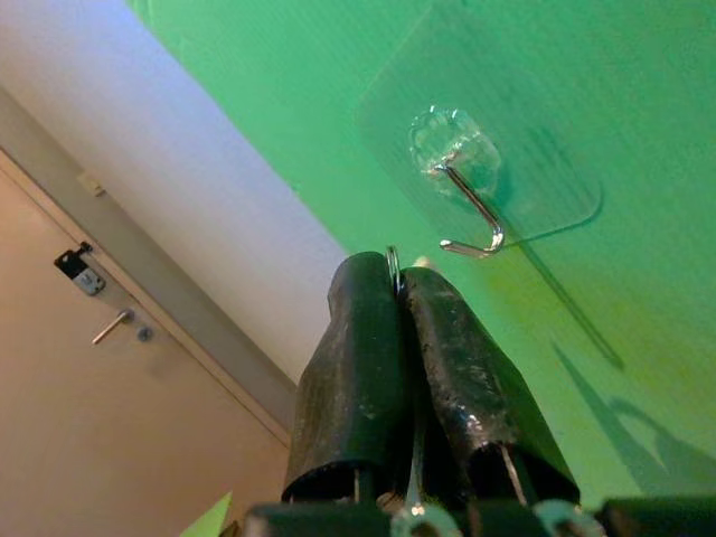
> Tell me the distance from the viewpoint to the surface at (x=629, y=333). (Unit: cm) Don't use digits.
Eleven centimetres
> I'd like the distance from the camera to the surface at (x=577, y=157). (Unit: cm) Don't use digits.
Nine centimetres
> How far into the scene is the surface at (x=433, y=25), counting from the camera in cm? Don't use digits.
Nine centimetres
